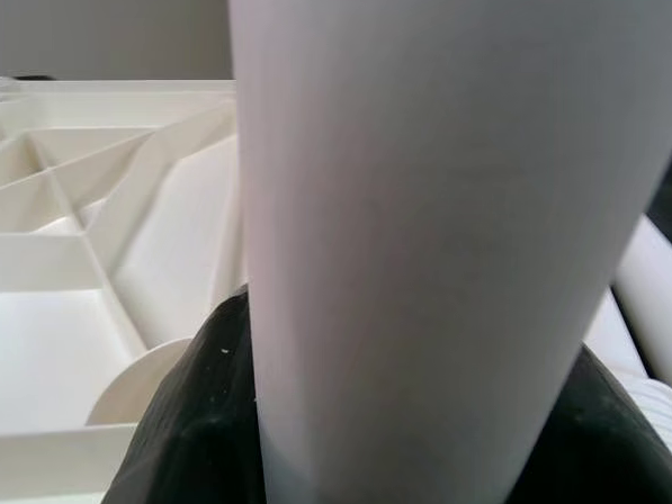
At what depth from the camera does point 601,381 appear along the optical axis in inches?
2.43

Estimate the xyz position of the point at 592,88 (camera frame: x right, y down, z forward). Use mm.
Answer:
(25, -16, 44)

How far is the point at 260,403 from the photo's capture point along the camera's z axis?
0.193 ft

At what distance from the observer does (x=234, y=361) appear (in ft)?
0.199

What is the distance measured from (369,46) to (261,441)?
0.049 m

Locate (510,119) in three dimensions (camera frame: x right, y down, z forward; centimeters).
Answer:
(1.7, -1.3, 4.3)

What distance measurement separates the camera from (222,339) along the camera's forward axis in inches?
2.50

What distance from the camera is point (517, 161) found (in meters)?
0.046

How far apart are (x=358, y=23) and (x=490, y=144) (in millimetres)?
17

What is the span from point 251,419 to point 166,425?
1.0 cm

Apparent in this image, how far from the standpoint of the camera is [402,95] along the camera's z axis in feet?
0.140

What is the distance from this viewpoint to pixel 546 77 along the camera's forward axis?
42 millimetres

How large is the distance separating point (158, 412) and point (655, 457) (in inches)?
2.44

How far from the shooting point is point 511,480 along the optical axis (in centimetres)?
6.0

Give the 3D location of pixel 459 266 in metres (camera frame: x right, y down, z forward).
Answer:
(0.014, 0.002, 0.051)

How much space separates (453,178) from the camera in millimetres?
46
